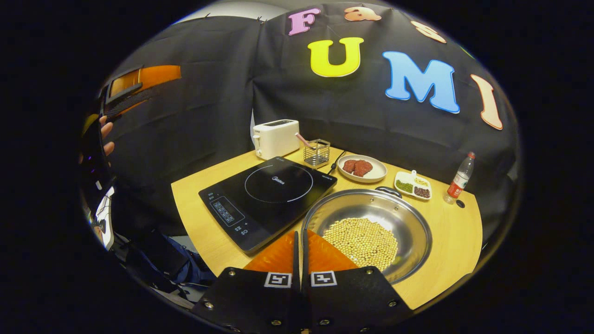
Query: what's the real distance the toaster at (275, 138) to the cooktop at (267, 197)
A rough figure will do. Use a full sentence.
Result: The cooktop at (267, 197) lies at a distance from the toaster at (275, 138) of about 0.32 meters.
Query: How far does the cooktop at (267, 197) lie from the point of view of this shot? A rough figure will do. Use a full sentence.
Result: The distance between the lens and the cooktop at (267, 197) is 0.34 meters.
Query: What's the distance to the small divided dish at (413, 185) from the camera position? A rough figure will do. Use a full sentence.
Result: In camera coordinates, the small divided dish at (413, 185) has a depth of 0.43 meters.
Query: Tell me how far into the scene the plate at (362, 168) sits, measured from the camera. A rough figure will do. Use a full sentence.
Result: From the lens, the plate at (362, 168) is about 0.54 meters away.
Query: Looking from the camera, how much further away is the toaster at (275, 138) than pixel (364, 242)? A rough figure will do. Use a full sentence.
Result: The additional distance from the camera to the toaster at (275, 138), beyond pixel (364, 242), is 0.33 meters.
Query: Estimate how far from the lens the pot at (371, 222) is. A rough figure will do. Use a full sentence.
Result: The camera depth at the pot at (371, 222) is 0.29 meters.
